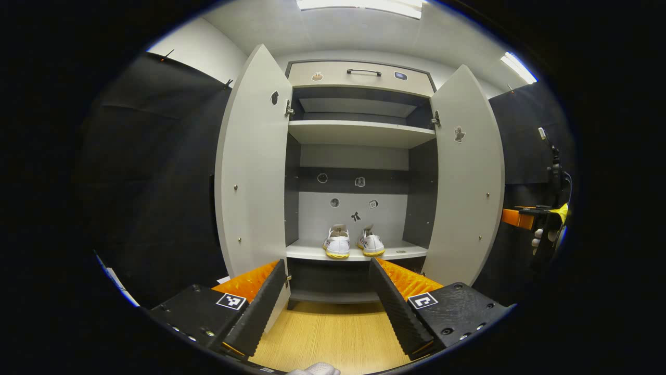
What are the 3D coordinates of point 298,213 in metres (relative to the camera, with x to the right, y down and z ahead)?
(-0.140, 0.119, 0.685)

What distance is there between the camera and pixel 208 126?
26.59 inches

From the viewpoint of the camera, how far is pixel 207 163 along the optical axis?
0.717m

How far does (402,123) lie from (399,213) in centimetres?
45.2

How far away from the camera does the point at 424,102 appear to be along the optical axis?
42.6cm

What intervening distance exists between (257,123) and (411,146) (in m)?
0.569

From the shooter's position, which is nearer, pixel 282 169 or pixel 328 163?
pixel 282 169

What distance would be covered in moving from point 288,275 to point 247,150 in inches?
17.54

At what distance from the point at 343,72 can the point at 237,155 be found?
0.429m

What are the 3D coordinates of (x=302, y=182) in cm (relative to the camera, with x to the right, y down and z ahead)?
(-12.2, -3.1, 67.9)

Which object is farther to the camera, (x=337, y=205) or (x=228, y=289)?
(x=337, y=205)

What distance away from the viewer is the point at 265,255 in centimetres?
31.0

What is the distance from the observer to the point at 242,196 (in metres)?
0.239

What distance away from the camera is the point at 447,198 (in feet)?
1.171

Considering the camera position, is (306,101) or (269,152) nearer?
(269,152)

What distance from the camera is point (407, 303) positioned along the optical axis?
6.6 centimetres

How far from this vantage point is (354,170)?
673 mm
